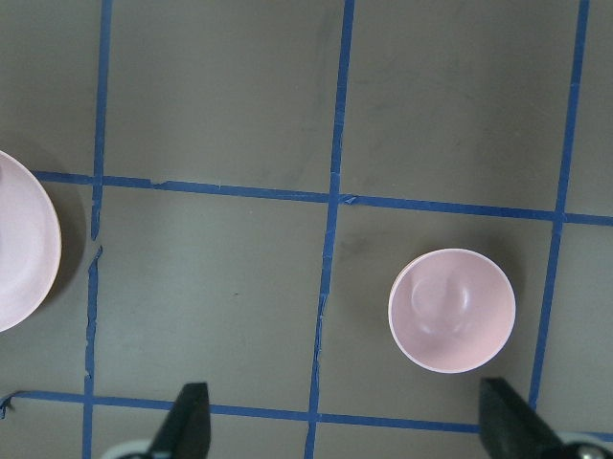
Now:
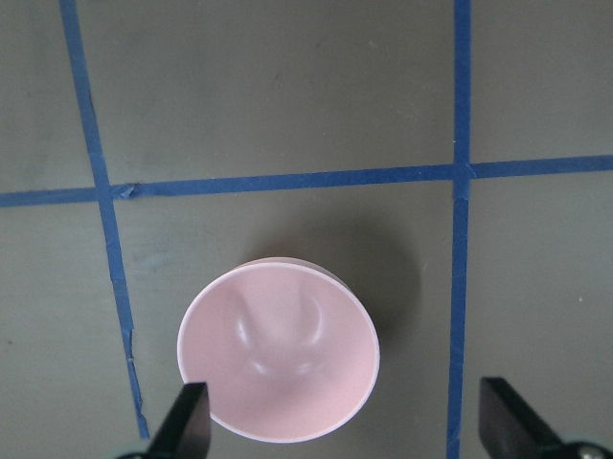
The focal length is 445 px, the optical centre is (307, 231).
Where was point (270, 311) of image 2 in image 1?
[426, 292]
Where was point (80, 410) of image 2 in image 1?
[272, 352]
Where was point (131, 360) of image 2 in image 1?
[321, 317]
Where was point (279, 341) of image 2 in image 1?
[427, 315]
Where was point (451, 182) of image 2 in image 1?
[552, 222]
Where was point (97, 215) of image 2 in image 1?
[325, 212]
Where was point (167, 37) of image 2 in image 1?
[397, 111]
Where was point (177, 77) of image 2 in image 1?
[398, 135]
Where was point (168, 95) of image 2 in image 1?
[390, 144]
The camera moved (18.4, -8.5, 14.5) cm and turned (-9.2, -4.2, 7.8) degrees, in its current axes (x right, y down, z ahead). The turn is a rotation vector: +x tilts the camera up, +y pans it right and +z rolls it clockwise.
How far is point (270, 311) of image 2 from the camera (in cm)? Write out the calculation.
In image 1: (426, 292)
Lens distortion: small
Without the rotation = (426, 292) rotated by (9.2, 4.2, -7.8) degrees = (463, 202)
Shift in x = 463 − 270 = 193 px
Pixels from centre = 463 − 307 = 156 px
Depth = (focal length × move right − pixels from centre × move ahead) ÷ shift = (445 × 18.4 − 156 × 14.5) ÷ 193 = (8188 − 2262) ÷ 193 = 5926 ÷ 193 = 30.7 cm
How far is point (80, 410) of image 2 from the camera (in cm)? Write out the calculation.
In image 1: (272, 352)
Lens distortion: small
Without the rotation = (272, 352) rotated by (9.2, 4.2, -7.8) degrees = (317, 279)
Shift in x = 317 − 80 = 237 px
Pixels from centre = 317 − 307 = 10 px
Depth = (focal length × move right − pixels from centre × move ahead) ÷ shift = (445 × 18.4 − 10 × 14.5) ÷ 237 = (8188 − 145) ÷ 237 = 8043 ÷ 237 = 33.9 cm
